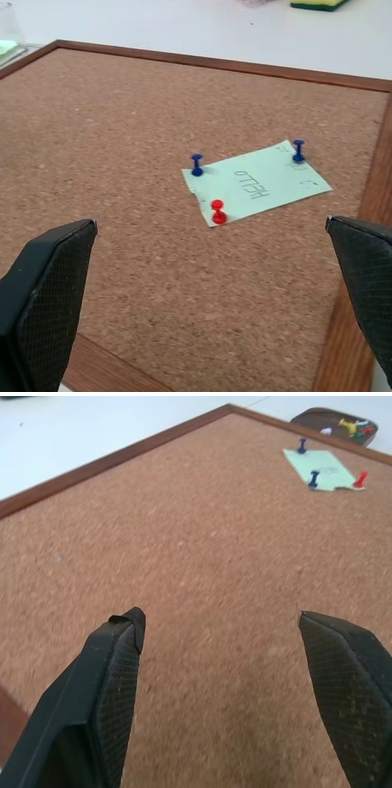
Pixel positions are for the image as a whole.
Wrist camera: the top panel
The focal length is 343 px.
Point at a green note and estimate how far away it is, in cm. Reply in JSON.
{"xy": [257, 182], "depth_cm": 20.1}
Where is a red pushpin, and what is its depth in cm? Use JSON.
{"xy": [218, 212], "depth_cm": 18.3}
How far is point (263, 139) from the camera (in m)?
0.23
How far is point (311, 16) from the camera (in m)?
0.43
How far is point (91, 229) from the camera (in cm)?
9.7
